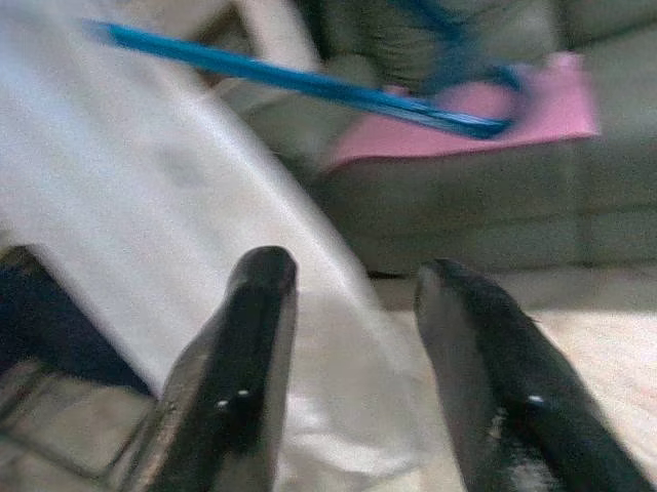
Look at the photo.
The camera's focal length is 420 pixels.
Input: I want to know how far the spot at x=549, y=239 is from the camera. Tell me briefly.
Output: The z-distance from the camera to the spot at x=549, y=239 is 90.5 centimetres.
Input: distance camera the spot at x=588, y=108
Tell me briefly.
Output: The distance between the lens and the spot at x=588, y=108 is 81.3 centimetres.
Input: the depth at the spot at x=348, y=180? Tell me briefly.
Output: The depth of the spot at x=348, y=180 is 92.2 centimetres.
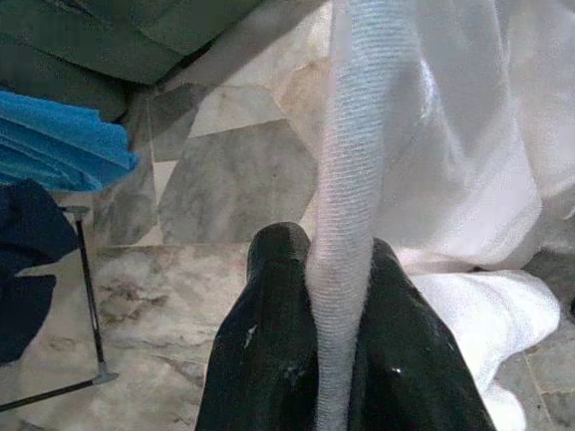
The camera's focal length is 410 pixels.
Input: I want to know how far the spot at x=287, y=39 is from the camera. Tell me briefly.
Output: The z-distance from the camera to the spot at x=287, y=39 is 97.9 centimetres.
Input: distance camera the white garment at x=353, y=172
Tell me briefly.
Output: The distance between the lens and the white garment at x=353, y=172 is 5.9 centimetres.
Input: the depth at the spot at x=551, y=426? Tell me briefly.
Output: The depth of the spot at x=551, y=426 is 62.5 centimetres.
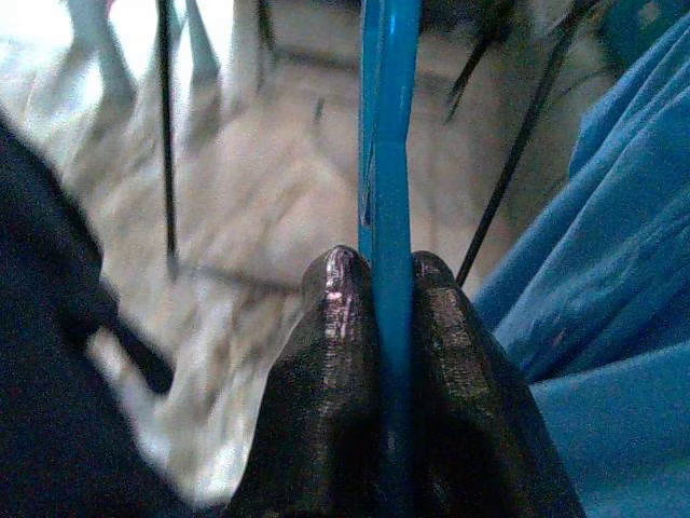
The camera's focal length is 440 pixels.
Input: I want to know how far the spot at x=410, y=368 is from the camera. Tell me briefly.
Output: The z-distance from the camera to the spot at x=410, y=368 is 6.8 centimetres.
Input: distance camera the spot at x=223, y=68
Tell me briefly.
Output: The distance between the lens and the spot at x=223, y=68 is 118.7 centimetres.
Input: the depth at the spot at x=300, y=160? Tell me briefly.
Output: The depth of the spot at x=300, y=160 is 104.3 centimetres.
